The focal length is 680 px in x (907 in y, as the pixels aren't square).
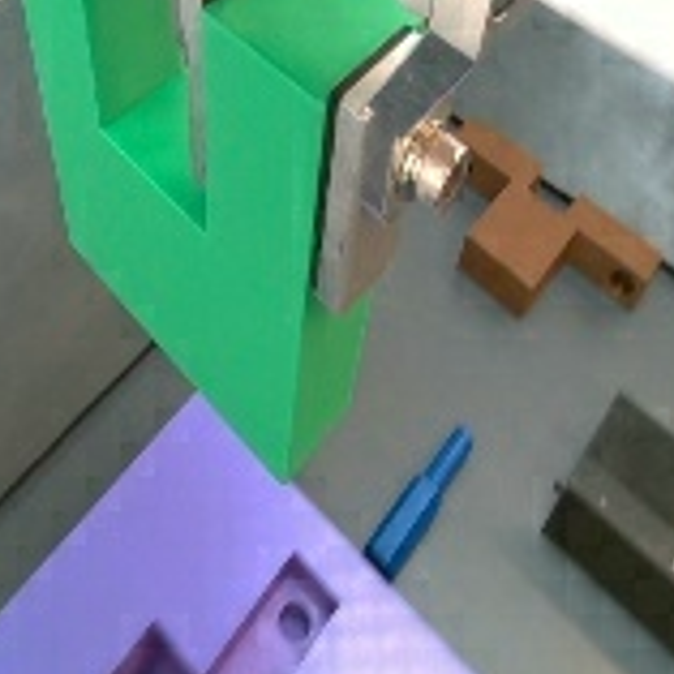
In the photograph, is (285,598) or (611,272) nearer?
(285,598)

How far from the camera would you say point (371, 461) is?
0.475 meters

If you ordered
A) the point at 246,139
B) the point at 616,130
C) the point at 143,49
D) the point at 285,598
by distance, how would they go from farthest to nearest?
the point at 616,130
the point at 285,598
the point at 143,49
the point at 246,139

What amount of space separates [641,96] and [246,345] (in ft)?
1.720

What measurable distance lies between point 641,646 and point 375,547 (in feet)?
0.553

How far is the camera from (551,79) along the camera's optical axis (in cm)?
61.8

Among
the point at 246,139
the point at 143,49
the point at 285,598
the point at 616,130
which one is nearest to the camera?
the point at 246,139

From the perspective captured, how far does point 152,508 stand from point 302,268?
0.877ft

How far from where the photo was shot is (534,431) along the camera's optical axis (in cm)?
50.4

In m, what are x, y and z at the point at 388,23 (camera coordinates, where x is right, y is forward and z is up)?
(0.010, 0.133, 0.046)

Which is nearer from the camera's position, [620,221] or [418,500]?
[418,500]

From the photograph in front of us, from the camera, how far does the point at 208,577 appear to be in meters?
0.364

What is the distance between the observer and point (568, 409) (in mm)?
517

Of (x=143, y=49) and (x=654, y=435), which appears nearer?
(x=143, y=49)

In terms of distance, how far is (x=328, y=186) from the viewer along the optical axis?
0.133m

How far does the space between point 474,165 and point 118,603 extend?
411 mm

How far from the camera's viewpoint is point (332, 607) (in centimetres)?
37.8

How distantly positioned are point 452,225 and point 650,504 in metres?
0.225

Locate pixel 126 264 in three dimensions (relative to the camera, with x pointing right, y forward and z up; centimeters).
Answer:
(-6.6, 20.6, 1.7)

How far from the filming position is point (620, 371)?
0.540m

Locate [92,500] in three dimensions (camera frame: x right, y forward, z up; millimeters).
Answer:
(-164, 433, -82)

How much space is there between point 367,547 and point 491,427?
0.413ft

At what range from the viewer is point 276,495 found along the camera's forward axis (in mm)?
393
